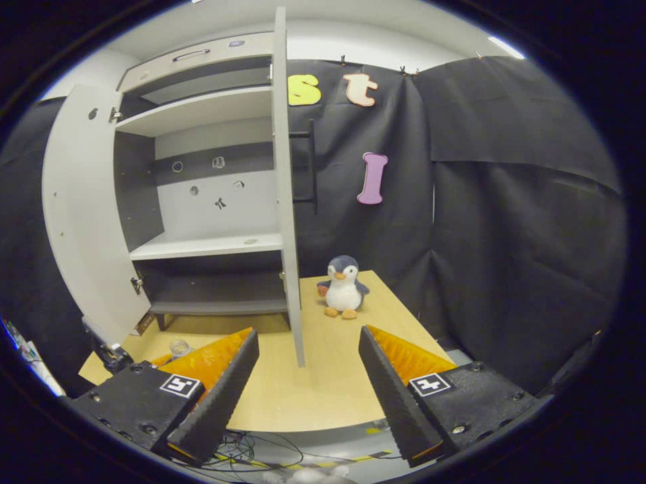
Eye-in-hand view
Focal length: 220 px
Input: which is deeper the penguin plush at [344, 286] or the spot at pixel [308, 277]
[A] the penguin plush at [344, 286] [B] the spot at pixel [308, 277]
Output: B
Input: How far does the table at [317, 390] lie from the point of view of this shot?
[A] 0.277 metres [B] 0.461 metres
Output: B
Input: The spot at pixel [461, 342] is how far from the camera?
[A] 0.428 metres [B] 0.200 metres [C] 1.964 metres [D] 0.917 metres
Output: D
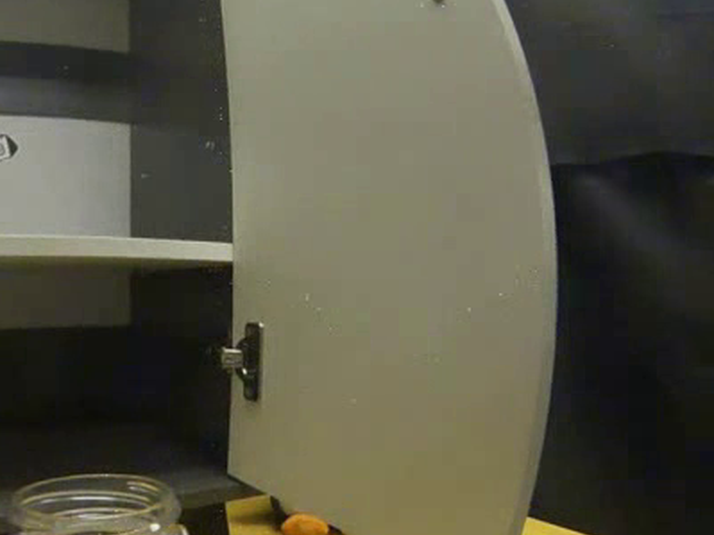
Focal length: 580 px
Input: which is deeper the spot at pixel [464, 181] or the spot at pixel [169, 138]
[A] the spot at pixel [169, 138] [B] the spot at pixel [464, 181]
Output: A
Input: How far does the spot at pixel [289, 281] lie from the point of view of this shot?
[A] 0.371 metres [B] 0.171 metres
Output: A
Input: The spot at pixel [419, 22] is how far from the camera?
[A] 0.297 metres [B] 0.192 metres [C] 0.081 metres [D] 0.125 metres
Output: A
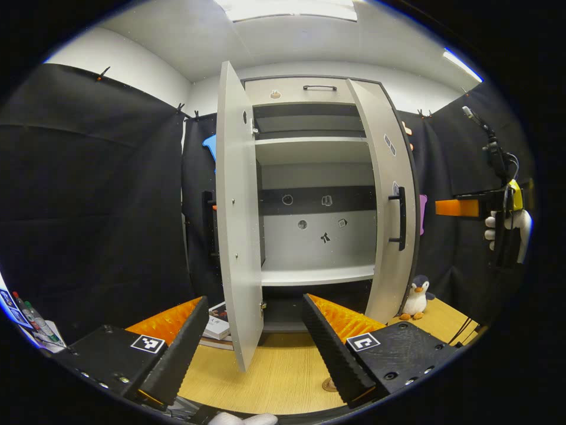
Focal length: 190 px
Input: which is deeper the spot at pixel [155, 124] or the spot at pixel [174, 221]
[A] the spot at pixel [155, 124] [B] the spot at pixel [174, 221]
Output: B
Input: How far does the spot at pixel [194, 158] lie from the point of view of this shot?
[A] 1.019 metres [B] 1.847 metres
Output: A
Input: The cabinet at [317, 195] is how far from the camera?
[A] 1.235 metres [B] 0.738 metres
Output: B
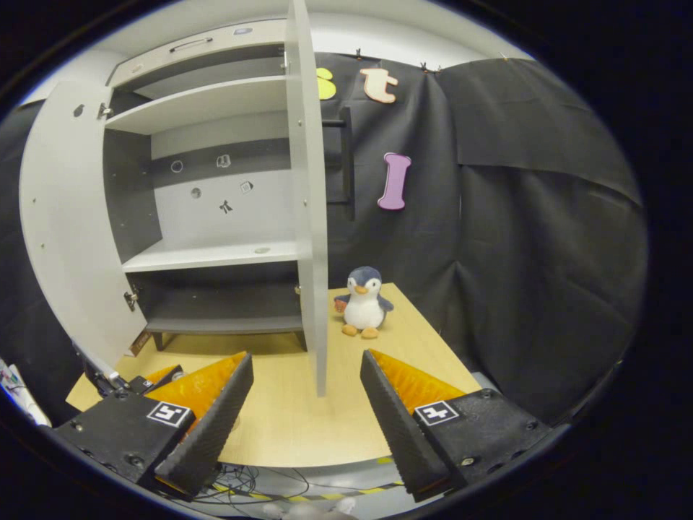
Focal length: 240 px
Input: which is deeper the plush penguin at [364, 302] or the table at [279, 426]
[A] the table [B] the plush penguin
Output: B
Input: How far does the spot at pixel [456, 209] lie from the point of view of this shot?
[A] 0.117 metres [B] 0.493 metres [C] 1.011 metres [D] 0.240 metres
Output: C
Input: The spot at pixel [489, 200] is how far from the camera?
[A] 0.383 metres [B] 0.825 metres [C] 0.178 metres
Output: B
